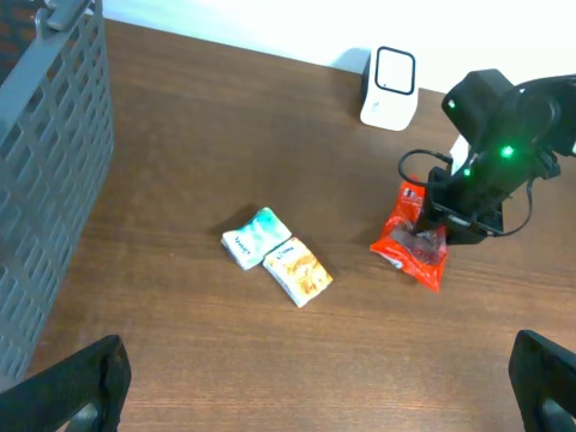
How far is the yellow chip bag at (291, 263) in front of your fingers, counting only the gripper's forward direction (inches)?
13.3 inches.
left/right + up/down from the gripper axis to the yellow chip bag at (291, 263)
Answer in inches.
The gripper should go 1.6 inches left and 7.6 inches down.
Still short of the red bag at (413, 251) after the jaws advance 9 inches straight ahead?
Yes.
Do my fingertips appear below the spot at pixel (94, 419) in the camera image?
No.
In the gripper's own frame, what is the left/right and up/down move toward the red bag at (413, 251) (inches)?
Aligning the claw with the red bag at (413, 251) in gripper coordinates takes 4.7 inches right and 7.8 inches down.
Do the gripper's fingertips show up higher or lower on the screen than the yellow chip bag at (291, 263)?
The gripper's fingertips are lower in the photo.
